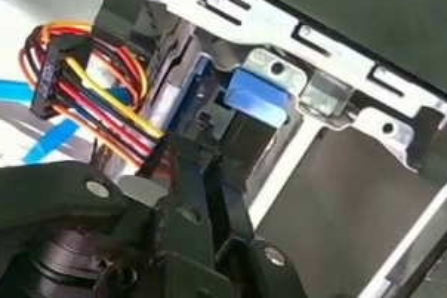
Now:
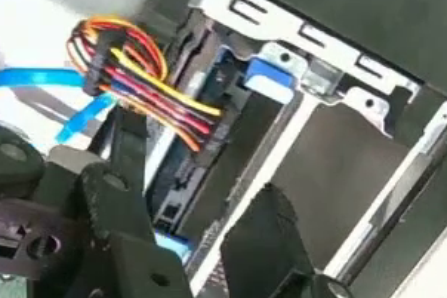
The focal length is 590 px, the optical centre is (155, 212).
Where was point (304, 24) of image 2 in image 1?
[299, 24]
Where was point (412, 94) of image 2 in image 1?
[443, 117]
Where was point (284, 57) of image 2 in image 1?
[276, 67]
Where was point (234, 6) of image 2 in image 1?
[207, 0]
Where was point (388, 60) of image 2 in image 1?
[410, 72]
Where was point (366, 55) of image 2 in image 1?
[382, 66]
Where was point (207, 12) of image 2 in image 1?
[172, 8]
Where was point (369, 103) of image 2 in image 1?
[387, 127]
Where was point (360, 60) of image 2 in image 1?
[375, 72]
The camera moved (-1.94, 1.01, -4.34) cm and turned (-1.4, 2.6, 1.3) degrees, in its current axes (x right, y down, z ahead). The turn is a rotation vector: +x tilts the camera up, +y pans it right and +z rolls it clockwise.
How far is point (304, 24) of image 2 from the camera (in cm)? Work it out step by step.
In image 1: (299, 24)
Lens distortion: small
Without the rotation = (299, 24) rotated by (1.4, -2.6, -1.3) degrees = (268, 7)
Parallax in x = 268 - 304 = -36 px
Pixels from centre = 268 - 155 = 113 px
Depth = (focal length · move right - pixels from centre · move ahead) / parallax = (590 · (-1.94) - 113 · (-4.34)) / (-36) = (-1144.6 - (-490.42)) / (-36) = -654.18 / (-36) = 18.2 cm
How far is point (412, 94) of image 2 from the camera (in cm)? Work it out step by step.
In image 1: (443, 117)
Lens distortion: small
Without the rotation = (443, 117) rotated by (1.4, -2.6, -1.3) degrees = (409, 98)
Parallax in y = 98 - 94 = 4 px, too small to triangulate
Depth ≈ 19.7 cm
